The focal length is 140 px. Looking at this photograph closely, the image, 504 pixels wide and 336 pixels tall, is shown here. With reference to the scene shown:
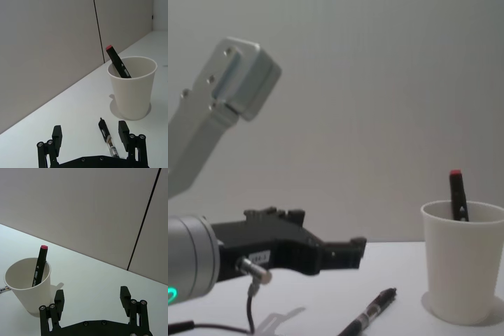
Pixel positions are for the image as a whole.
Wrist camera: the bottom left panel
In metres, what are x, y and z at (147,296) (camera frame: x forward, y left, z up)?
(0.374, -0.175, -0.123)

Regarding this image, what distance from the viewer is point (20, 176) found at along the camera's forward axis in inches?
17.56

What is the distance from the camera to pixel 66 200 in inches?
16.16

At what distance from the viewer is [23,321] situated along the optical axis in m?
0.320

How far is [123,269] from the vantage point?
1.475 feet

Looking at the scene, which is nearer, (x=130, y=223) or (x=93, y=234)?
(x=130, y=223)

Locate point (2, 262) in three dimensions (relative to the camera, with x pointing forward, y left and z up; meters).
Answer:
(0.471, 0.275, -0.037)

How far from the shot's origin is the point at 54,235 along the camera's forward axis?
52.7 cm

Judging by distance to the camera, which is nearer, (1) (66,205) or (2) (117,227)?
(2) (117,227)

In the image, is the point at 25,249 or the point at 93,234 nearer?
the point at 93,234

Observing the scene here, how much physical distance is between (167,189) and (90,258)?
300mm

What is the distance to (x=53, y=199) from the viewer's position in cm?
43.1

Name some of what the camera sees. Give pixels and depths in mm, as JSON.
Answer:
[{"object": "cup", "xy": [28, 283], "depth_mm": 343}]

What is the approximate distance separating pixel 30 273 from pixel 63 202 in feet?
0.755

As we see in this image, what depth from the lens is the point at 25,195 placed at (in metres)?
0.485

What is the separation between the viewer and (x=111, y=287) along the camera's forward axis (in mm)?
396

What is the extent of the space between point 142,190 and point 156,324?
307 millimetres

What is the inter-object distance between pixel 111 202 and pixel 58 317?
0.292 meters
